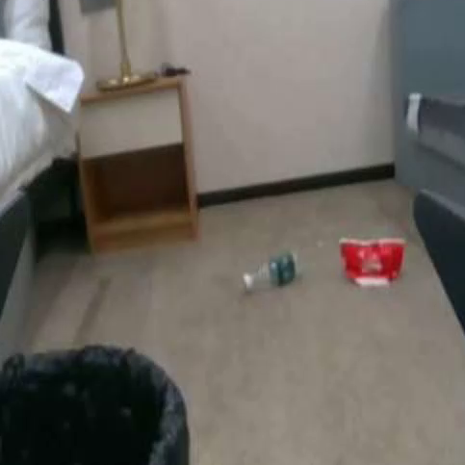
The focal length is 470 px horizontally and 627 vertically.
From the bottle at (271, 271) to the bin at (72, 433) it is 83 cm.
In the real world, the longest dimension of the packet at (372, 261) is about 15 cm.
